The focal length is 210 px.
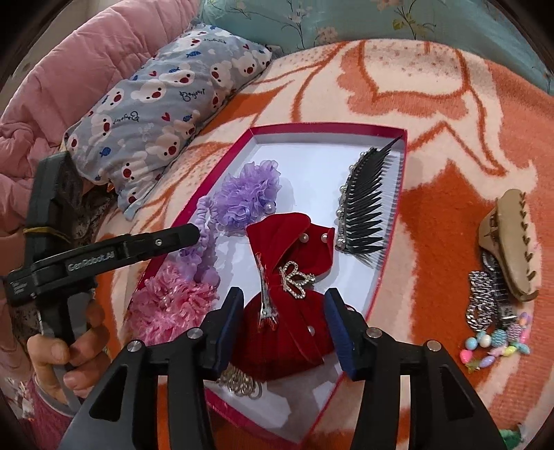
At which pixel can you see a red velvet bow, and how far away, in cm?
(294, 242), 16.1 cm

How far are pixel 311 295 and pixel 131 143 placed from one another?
0.418 meters

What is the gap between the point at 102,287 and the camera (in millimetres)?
288

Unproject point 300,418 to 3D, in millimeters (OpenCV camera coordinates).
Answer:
(13, 123, 106)

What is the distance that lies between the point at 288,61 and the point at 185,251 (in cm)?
48.6

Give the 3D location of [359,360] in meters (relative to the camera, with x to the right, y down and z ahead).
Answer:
(0.029, 0.046, 0.066)

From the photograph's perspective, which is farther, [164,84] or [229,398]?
[164,84]

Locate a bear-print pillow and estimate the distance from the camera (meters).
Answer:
(156, 111), 0.310 meters

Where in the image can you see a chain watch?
(481, 301)

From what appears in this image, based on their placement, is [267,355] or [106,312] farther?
[106,312]

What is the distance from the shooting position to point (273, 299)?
13.1cm

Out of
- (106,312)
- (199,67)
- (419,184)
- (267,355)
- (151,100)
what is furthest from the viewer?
(199,67)

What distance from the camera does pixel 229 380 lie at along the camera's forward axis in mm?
133

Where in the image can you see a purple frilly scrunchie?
[246,197]

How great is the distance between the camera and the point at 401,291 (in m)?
0.135

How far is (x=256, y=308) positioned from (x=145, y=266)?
0.189m

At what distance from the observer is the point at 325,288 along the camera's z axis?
0.501ft

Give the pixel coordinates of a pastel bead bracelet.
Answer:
[495, 343]

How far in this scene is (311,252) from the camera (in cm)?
16.2

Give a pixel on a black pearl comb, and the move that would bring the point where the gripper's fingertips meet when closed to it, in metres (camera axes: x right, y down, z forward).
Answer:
[367, 211], offset (0.064, -0.056, 0.022)

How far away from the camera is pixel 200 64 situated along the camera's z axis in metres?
0.327

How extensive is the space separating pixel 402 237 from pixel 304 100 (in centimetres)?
28.9

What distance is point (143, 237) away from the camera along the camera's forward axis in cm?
13.3
